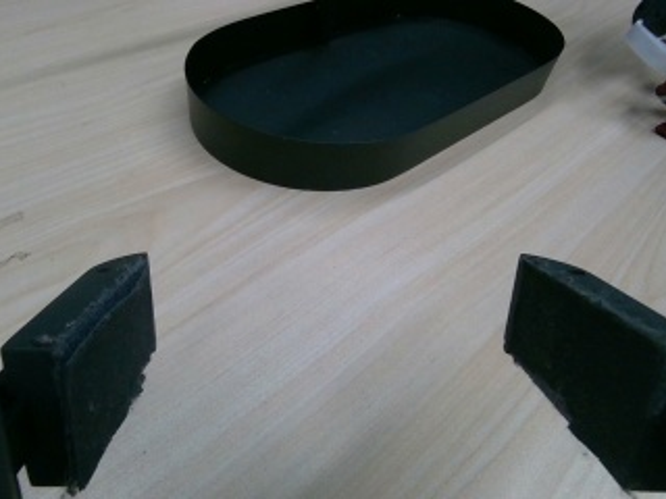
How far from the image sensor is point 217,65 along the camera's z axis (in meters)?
0.294

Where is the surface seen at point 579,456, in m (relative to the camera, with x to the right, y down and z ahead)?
(0.085, 0.072, 0.165)

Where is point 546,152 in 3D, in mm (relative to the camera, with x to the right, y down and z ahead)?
(131, -60, 292)

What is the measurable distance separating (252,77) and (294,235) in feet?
0.484

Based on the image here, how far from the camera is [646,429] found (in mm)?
70

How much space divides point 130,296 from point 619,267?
0.761 ft

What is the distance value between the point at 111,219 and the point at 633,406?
0.686 feet

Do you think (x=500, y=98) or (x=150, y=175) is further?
(x=500, y=98)

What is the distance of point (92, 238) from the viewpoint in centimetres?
20.0

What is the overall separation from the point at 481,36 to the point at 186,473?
405 mm

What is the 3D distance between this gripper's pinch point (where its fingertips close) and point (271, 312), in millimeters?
80

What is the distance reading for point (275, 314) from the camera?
186 mm

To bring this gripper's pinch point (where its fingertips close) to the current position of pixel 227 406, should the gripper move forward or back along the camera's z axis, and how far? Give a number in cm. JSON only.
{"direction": "forward", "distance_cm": 4.4}

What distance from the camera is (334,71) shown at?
32.6 centimetres

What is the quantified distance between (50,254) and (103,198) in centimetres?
4.0

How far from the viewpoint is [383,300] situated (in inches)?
7.85

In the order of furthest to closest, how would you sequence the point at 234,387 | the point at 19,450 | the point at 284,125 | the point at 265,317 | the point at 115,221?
the point at 284,125 > the point at 115,221 > the point at 265,317 > the point at 234,387 > the point at 19,450

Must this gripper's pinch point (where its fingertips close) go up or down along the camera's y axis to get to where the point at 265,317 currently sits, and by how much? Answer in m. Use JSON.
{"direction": "down", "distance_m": 0.020}

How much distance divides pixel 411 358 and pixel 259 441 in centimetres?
6.7

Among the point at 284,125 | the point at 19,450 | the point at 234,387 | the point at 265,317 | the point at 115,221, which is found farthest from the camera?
the point at 284,125

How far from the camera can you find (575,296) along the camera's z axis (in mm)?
81

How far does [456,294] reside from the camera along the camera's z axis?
206 millimetres

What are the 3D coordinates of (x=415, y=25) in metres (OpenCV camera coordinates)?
(0.071, -0.195, 0.401)

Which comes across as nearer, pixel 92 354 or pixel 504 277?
pixel 92 354

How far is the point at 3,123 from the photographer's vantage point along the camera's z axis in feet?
0.813

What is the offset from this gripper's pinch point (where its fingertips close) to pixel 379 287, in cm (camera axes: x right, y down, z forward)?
(2.1, 1.0, 8.9)

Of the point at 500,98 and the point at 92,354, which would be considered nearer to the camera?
the point at 92,354
